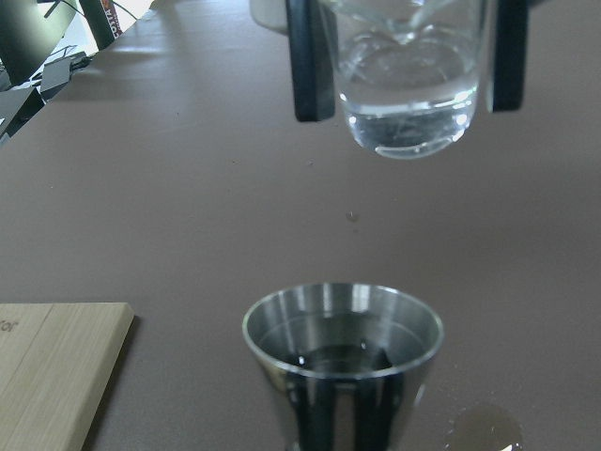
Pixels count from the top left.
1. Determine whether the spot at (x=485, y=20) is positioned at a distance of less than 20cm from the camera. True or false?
true
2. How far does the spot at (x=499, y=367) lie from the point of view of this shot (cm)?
30.0cm
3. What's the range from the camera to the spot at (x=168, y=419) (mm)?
294mm
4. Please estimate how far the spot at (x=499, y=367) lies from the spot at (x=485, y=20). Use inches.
10.0in
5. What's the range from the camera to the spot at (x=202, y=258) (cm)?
40.6cm
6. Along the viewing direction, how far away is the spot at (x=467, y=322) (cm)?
32.9cm
